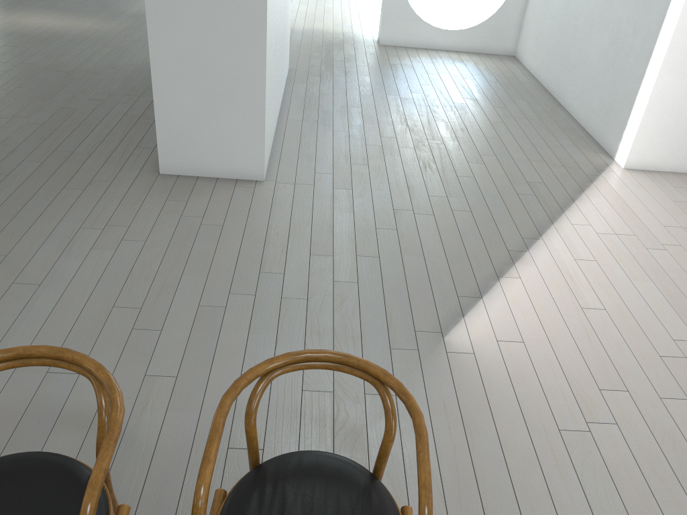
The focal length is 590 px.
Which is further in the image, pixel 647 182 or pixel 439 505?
pixel 647 182

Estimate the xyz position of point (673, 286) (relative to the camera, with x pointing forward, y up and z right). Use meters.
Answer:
(3.38, -0.27, 1.87)

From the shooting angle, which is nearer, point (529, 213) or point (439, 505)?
point (439, 505)

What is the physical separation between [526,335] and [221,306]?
4.90 feet

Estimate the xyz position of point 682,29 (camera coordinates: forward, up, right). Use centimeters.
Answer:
(421, 149, 240)

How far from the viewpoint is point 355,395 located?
2.47 metres

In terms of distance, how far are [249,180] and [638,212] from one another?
2.69 metres

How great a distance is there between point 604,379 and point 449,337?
71 centimetres

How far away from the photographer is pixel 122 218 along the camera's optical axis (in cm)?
349

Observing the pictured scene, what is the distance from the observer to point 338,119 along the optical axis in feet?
16.9

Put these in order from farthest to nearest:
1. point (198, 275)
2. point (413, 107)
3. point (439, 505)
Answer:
point (413, 107)
point (198, 275)
point (439, 505)

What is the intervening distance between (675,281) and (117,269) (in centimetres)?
310

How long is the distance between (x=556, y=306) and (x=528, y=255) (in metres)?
0.48

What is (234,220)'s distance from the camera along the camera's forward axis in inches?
141

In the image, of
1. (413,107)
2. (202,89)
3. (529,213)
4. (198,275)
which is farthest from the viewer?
(413,107)

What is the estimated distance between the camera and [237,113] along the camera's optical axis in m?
3.80

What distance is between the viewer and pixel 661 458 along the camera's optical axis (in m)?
2.33

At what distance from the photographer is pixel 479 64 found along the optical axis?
710 cm

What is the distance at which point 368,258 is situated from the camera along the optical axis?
11.0 feet

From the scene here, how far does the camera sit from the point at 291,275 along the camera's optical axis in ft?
10.3

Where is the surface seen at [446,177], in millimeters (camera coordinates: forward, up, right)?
(4353, 456, 754)

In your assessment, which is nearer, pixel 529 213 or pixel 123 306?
pixel 123 306

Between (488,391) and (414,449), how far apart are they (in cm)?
48
